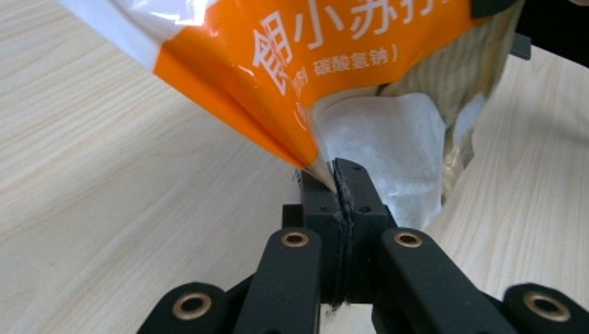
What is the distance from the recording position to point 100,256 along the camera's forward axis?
149 millimetres

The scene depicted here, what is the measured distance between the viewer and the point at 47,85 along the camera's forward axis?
20.6cm

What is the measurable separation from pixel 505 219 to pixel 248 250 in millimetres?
150

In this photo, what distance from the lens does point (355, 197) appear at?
8.8cm

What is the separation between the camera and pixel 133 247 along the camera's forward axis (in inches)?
6.02

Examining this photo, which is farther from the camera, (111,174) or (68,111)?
(68,111)

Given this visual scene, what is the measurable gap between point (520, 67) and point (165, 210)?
0.327 meters

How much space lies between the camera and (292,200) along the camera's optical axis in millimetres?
179

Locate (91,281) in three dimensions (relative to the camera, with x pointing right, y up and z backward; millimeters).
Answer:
(-87, -49, -142)

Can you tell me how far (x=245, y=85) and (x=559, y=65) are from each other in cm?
37.3

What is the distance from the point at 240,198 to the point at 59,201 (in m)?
0.087

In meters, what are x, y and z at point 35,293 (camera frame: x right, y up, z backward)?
(-0.106, -0.052, -0.136)

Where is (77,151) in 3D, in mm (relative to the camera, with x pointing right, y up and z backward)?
(-118, 8, -180)

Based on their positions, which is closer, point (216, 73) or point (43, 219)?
point (216, 73)

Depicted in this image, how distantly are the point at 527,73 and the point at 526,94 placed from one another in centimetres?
3.5

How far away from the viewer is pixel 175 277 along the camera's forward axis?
0.147 metres

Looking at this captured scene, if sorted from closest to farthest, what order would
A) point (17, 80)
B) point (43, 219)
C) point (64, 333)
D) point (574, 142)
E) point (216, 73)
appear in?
point (216, 73)
point (64, 333)
point (43, 219)
point (17, 80)
point (574, 142)

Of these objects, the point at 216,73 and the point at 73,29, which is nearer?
the point at 216,73

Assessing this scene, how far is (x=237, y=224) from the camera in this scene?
16.6 centimetres

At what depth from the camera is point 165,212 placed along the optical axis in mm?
166

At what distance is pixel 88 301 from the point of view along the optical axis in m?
0.137

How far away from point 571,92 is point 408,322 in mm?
328

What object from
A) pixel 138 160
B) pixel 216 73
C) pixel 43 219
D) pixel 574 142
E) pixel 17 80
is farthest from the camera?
pixel 574 142
